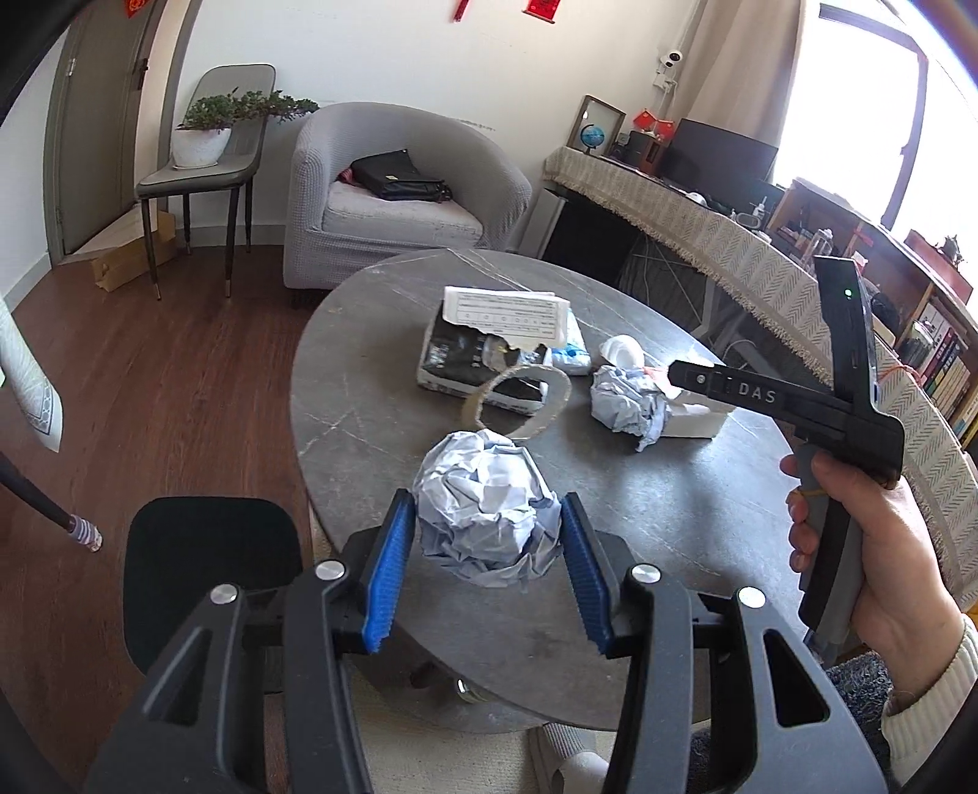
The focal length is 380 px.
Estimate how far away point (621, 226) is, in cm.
151.5
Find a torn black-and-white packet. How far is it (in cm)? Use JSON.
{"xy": [464, 361], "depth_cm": 21.0}
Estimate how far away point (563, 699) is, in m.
0.110
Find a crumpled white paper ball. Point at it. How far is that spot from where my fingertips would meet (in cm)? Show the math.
Where the fingertips would meet: at (484, 502), depth: about 13.1 cm
Crumpled white paper ball: at (482, 482), depth: about 11.1 cm
Forward = object depth - fingertip depth = 11.1 - 13.1 = -2.0 cm
Right of the fingertips: about -0.1 cm
Down from the fingertips: about -1.2 cm
Straight-line distance = sqrt(forward^2 + right^2 + down^2) = sqrt((-2.0)^2 + (-0.1)^2 + (-1.2)^2) = 2.3 cm
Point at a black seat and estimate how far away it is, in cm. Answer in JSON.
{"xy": [207, 549], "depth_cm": 35.6}
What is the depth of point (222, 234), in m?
1.212
